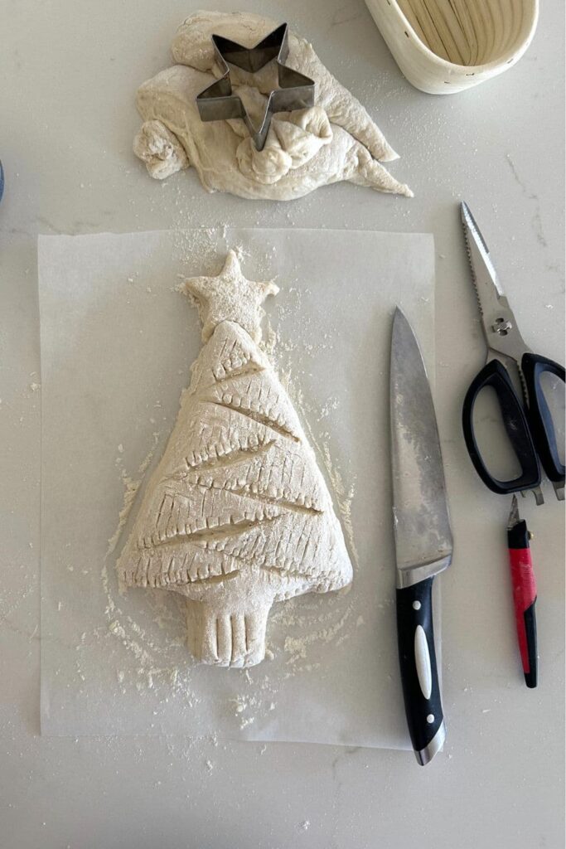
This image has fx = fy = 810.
The width of the parchment paper is 25.3 centimeters.
The chef's knife is approximately 3.9 centimeters in width.
Looking through the camera, the chef's knife is about 58.0 centimeters away.
Measured along its longest side, the parchment paper is about 36.8 centimeters.
